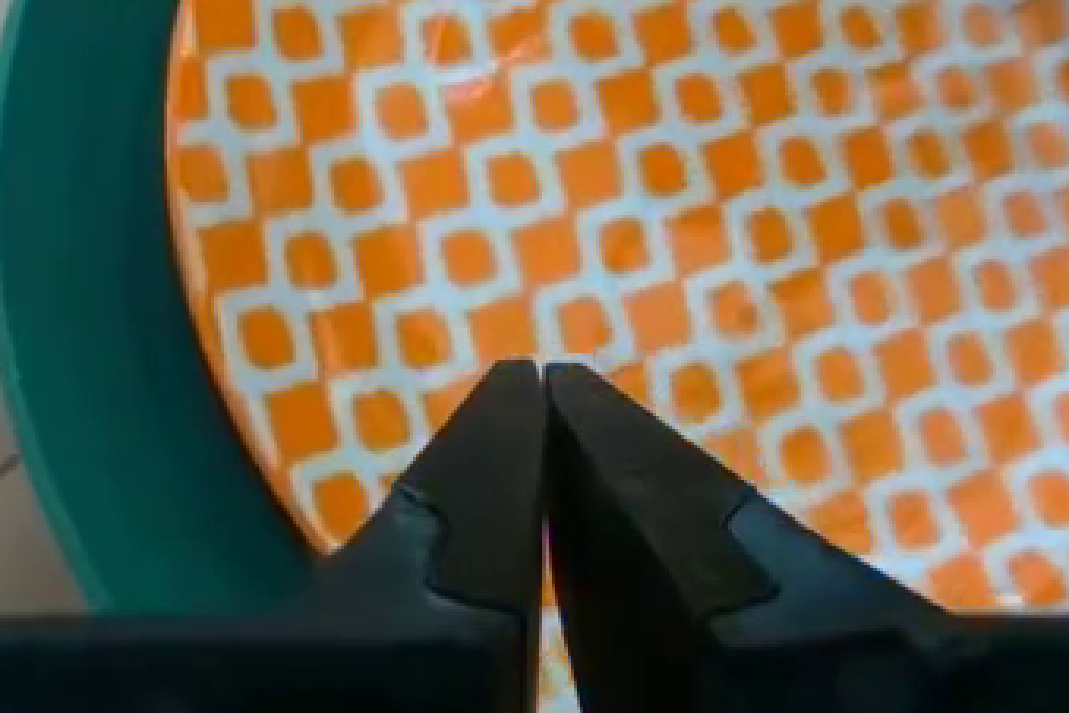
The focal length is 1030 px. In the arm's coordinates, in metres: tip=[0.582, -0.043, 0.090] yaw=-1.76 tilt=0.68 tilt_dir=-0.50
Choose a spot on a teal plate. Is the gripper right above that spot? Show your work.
Teal plate: at (178, 534)
Going straight down, the gripper lands at: (395, 460)
Error right in the image ≈ -0.038 m
Error up in the image ≈ -0.013 m
Image right, in the arm's axes = (cos(yaw), sin(yaw)) = (cos(-1.76), sin(-1.76)) = (-0.188, -0.982)
Image up, in the arm's axes = (-sin(yaw), cos(yaw)) = (0.982, -0.188)
Move = error right * image right + error up * image up = -0.038 * (-0.188, -0.982) + (-0.013) * (0.982, -0.188) = (-0.006, 0.040) m
Goal = tip + move = (0.582, -0.043) + (-0.006, 0.040) = (0.576, -0.003) m
Distance to move = sqrt((-0.006)^2 + 0.040^2) = 0.040 m
Lined up (within 0.02 m)? 0.040 >= 0.02, so no
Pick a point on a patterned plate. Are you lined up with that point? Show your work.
Patterned plate: at (717, 93)
Going straight down, the gripper lands at: (395, 460)
Error right in the image ≈ 0.061 m
Error up in the image ≈ 0.072 m
Image right, in the arm's axes = (cos(yaw), sin(yaw)) = (cos(-1.76), sin(-1.76)) = (-0.188, -0.982)
Image up, in the arm's axes = (-sin(yaw), cos(yaw)) = (0.982, -0.188)
Move = error right * image right + error up * image up = 0.061 * (-0.188, -0.982) + 0.072 * (0.982, -0.188) = (0.059, -0.073) m
Goal = tip + move = (0.582, -0.043) + (0.059, -0.073) = (0.641, -0.116) m
Distance to move = sqrt(0.059^2 + (-0.073)^2) = 0.094 m
Lined up (within 0.02 m)? 0.094 >= 0.02, so no
